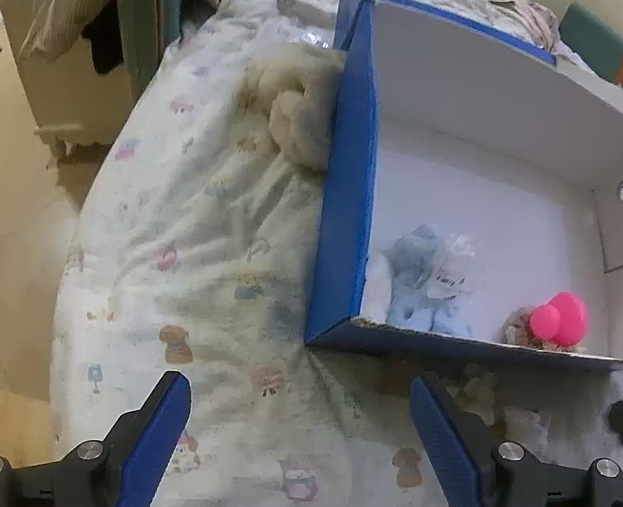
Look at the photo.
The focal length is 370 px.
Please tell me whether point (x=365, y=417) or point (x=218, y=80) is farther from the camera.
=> point (x=218, y=80)
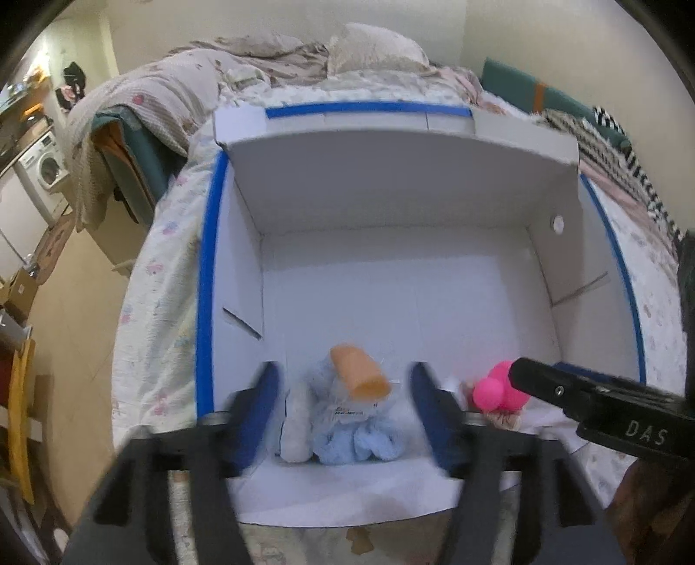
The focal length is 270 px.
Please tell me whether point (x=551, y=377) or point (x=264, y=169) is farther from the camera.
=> point (x=264, y=169)
